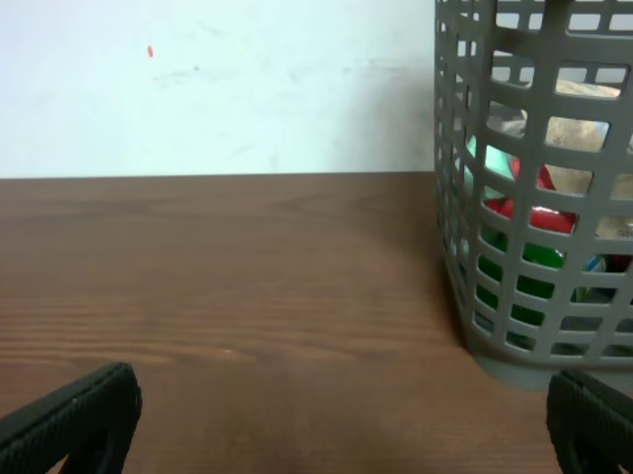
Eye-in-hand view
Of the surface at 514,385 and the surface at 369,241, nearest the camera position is the surface at 514,385.
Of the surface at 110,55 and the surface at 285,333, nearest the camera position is the surface at 285,333.
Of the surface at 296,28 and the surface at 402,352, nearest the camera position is the surface at 402,352.
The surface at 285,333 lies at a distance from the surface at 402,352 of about 0.094 m.
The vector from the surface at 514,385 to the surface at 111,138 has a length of 0.581 m.
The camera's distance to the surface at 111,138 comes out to 0.609 m.
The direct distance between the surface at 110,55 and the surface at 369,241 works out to 0.405 m.
